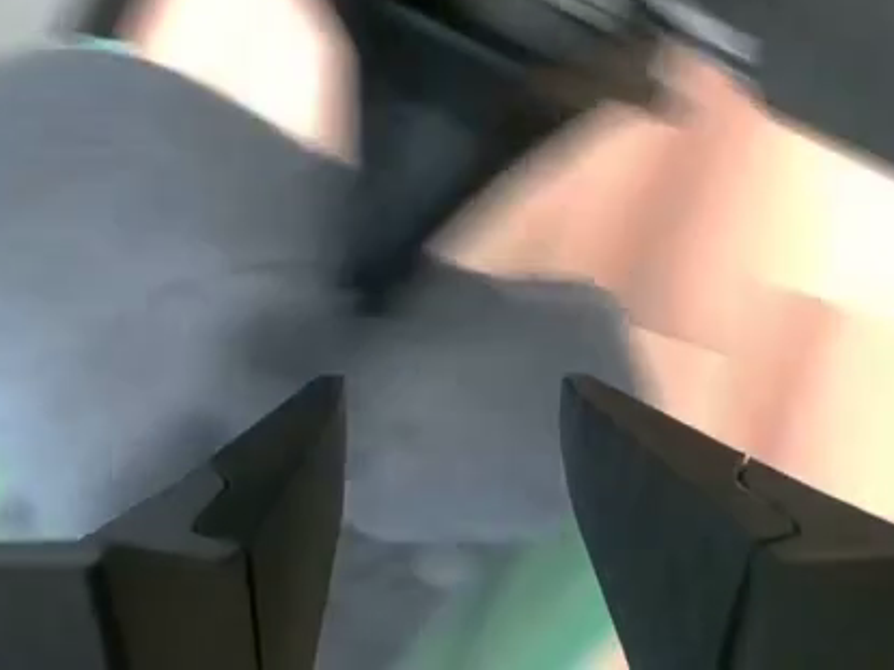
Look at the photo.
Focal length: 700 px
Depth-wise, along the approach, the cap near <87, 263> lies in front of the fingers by 0.078 metres.
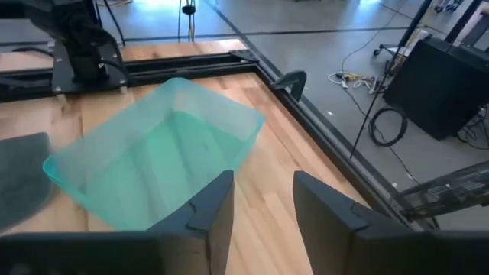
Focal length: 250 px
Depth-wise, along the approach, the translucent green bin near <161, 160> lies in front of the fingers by 0.262 metres.
